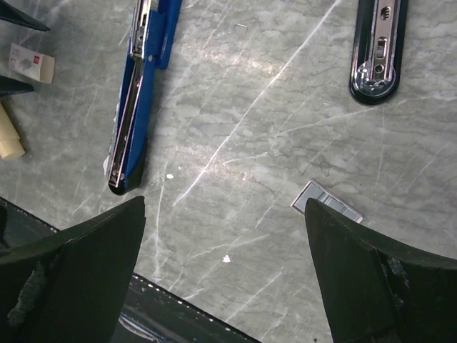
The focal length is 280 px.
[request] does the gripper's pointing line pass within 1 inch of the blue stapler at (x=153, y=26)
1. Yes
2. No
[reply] 2
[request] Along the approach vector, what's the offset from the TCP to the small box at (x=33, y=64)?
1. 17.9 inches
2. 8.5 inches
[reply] 2
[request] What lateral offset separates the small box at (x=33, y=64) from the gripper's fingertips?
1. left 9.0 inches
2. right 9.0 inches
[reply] 1
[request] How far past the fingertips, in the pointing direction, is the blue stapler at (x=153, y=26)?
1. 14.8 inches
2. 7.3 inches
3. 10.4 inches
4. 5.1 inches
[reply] 2
